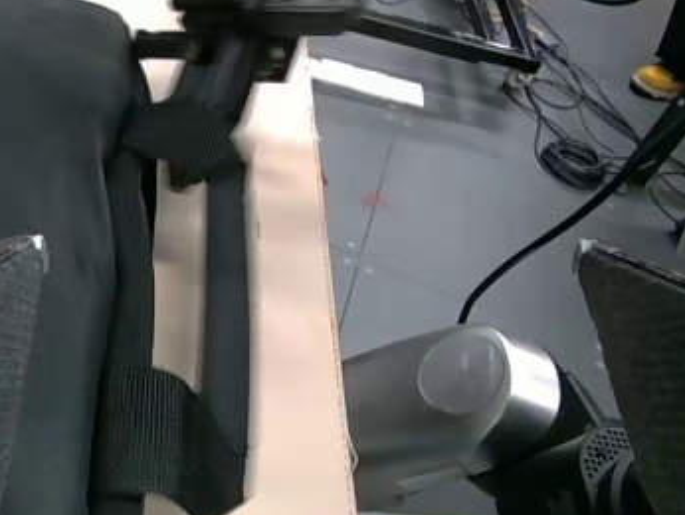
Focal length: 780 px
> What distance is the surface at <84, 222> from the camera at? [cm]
24.5 centimeters
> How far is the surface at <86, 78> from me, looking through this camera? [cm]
28.9 centimeters
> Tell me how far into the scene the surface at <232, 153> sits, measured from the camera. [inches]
11.4 inches
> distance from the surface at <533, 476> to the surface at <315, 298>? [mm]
209 millimeters
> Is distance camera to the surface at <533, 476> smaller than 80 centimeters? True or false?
true
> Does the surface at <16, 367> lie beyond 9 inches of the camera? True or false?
false
